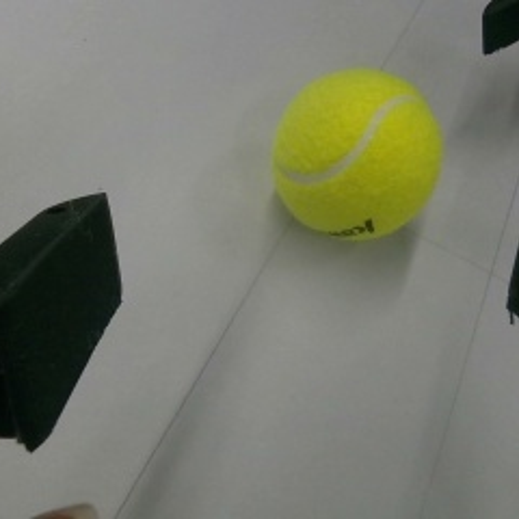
Input: How wide is the tennis ball, for grasping purposes, in centimeters? Answer in a sentence.
Output: The real width of the tennis ball is roughly 6.1 centimetres.
Input: what depth is the tennis ball at
(Unit: centimeters) Answer in a sentence.
Output: Looking through the camera, the tennis ball is about 15.7 centimetres away.
